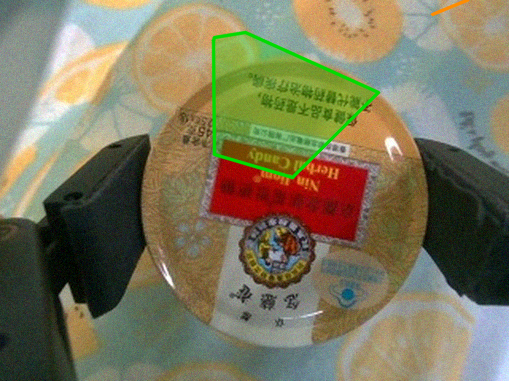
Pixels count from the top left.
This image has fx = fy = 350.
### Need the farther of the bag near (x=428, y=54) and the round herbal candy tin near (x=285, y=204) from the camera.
the bag

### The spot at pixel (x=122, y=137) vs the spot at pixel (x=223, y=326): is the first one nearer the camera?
no

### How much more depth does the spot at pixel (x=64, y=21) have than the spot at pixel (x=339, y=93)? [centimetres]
roughly 6.3 centimeters

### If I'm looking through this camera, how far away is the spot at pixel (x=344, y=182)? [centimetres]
roughly 7.6 centimeters

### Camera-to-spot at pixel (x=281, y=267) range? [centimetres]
roughly 7.5 centimeters

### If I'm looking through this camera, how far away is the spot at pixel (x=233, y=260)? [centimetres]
roughly 7.4 centimeters

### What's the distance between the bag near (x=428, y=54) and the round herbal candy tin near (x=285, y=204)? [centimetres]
roughly 11.4 centimeters

